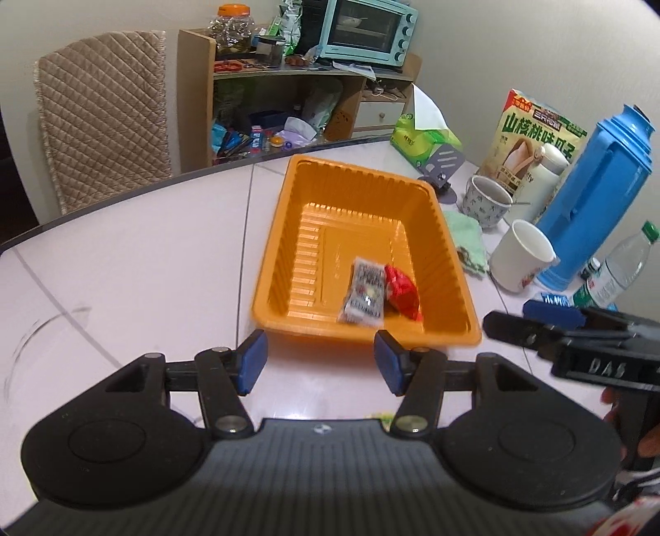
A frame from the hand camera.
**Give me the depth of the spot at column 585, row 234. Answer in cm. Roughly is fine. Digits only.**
36

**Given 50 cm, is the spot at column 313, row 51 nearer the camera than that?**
no

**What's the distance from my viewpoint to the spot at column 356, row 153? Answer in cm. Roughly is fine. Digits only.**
60

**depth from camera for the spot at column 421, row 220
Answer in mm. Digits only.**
418

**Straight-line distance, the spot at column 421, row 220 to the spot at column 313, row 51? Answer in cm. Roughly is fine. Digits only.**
87

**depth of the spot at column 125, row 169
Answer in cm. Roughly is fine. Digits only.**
84

